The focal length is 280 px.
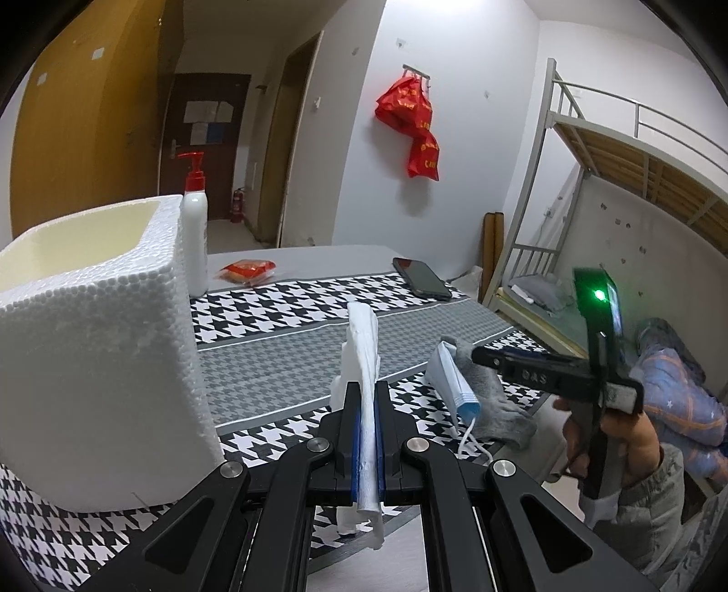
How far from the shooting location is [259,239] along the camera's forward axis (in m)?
2.750

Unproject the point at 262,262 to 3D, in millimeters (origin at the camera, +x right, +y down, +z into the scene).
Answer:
(-162, -85, 414)

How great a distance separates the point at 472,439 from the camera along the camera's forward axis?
0.236 metres

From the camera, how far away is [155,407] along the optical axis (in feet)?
0.298

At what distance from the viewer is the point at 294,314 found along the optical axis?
364 mm

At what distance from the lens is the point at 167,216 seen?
12.1 centimetres

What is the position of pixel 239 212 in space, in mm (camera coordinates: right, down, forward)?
(-1663, -1376, 3234)

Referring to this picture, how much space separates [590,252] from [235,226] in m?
3.752

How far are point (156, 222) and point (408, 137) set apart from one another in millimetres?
1605

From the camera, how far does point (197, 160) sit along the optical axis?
0.903 feet

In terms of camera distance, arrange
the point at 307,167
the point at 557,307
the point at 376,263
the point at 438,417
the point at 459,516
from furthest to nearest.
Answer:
the point at 307,167, the point at 557,307, the point at 376,263, the point at 438,417, the point at 459,516

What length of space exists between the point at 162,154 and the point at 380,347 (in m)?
3.843

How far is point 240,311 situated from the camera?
13.56 inches

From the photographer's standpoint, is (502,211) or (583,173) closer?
(583,173)

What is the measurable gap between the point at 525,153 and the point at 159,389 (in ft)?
8.996

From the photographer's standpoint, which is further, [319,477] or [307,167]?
[307,167]

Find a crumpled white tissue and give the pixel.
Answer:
(362,346)

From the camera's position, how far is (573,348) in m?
1.103
